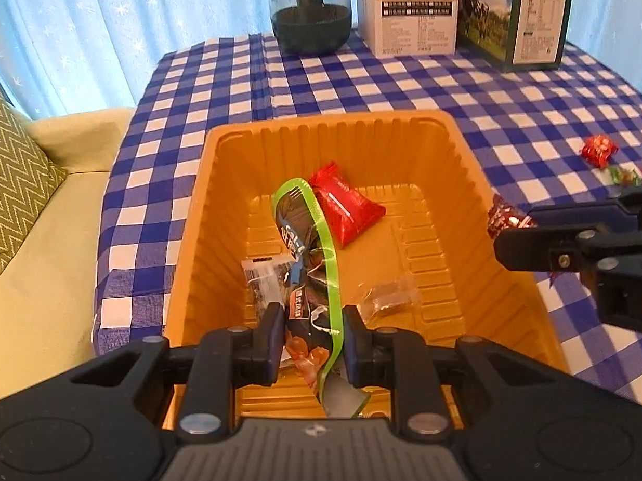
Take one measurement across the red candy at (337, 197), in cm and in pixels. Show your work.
Actual size: about 6.4 cm
Edge pixels: (316, 172), (364, 231)
Size in pixels = sqrt((364 - 316)^2 + (231 - 172)^2) = 76 px
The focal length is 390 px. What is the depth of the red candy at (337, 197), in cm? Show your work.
Depth = focal length * actual size / size in pixels = 390 * 6.4 / 76 = 32.8 cm
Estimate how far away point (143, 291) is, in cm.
28.6
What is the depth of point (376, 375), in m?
0.096
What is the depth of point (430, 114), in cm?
32.0
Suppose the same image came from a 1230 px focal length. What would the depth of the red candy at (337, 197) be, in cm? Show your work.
Depth = focal length * actual size / size in pixels = 1230 * 6.4 / 76 = 103.6 cm
